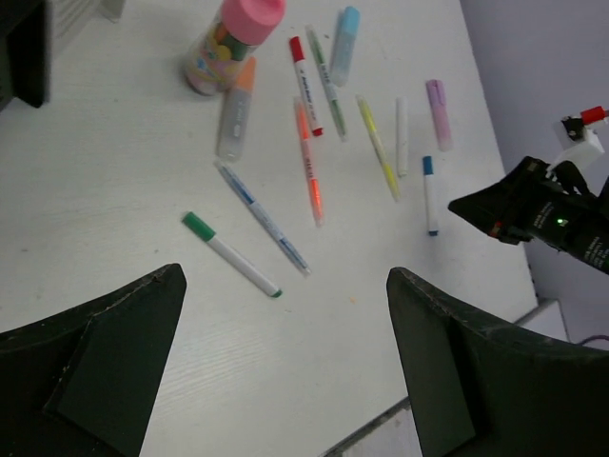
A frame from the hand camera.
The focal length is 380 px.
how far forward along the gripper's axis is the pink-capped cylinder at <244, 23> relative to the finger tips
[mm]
219 mm
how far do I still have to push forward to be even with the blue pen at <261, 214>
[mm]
176 mm
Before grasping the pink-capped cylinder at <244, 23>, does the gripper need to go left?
yep
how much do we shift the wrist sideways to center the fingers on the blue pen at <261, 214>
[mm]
left 33 mm
